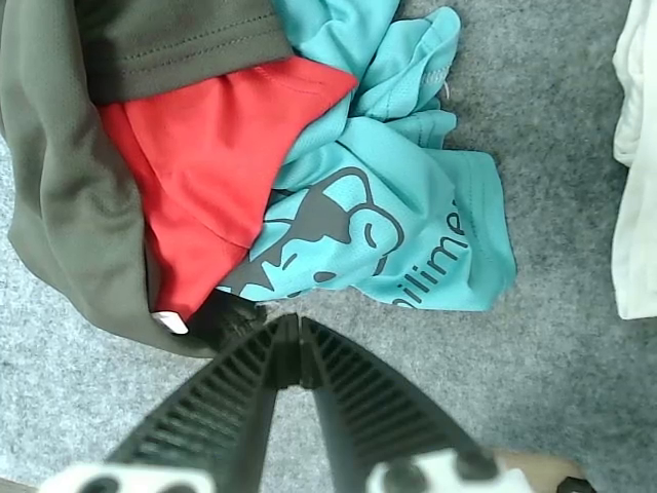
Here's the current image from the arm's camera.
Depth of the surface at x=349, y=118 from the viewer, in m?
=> 0.204 m
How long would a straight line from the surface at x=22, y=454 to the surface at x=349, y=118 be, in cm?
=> 29.6 cm
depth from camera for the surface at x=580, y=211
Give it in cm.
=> 23.1 cm
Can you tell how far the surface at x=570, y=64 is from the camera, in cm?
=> 22.5 cm
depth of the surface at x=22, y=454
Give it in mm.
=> 298 mm
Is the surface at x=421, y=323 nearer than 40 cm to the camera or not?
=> Yes
